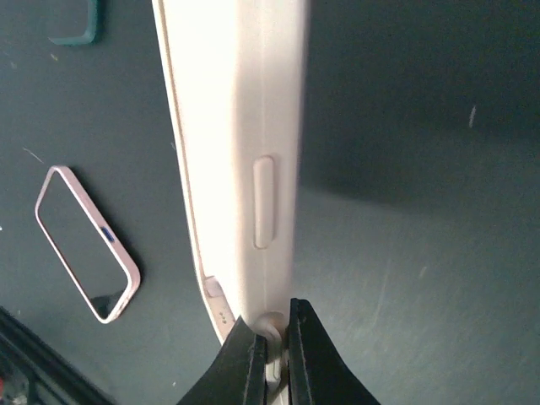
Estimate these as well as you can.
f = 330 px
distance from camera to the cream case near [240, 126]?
The cream case near [240, 126] has a depth from the camera of 4.6 cm.
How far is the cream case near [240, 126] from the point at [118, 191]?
A string stretched from the cream case near [240, 126] to the point at [118, 191] would measure 27.8 cm.
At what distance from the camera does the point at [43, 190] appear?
The distance from the camera to the point at [43, 190] comes out to 33.3 cm.
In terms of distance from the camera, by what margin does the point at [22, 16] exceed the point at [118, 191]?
The range offset of the point at [22, 16] beyond the point at [118, 191] is 4.8 cm.
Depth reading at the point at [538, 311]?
The z-distance from the camera to the point at [538, 311] is 15.3 cm.
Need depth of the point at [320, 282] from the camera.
Relative to the camera, the point at [320, 282] sits at a depth of 20.6 cm.
